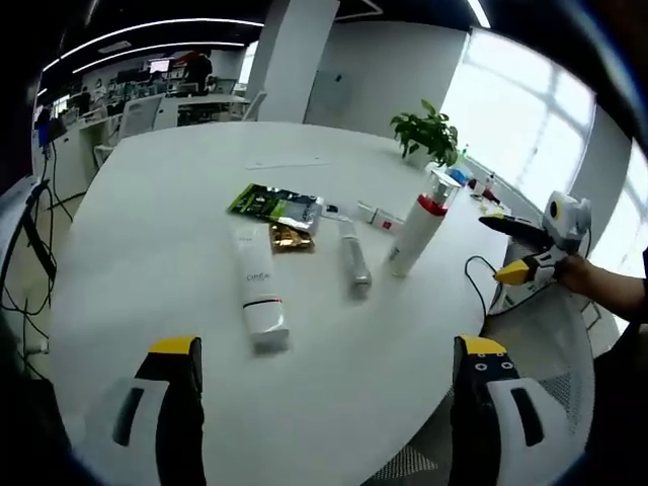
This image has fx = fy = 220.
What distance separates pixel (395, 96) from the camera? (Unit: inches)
about 90.1 inches
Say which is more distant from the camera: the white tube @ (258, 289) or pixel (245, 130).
pixel (245, 130)
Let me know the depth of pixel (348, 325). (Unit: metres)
about 0.239 metres
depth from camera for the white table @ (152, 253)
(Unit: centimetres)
about 22.6 centimetres
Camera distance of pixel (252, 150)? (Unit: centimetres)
about 58.3 centimetres
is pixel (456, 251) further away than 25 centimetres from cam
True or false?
true
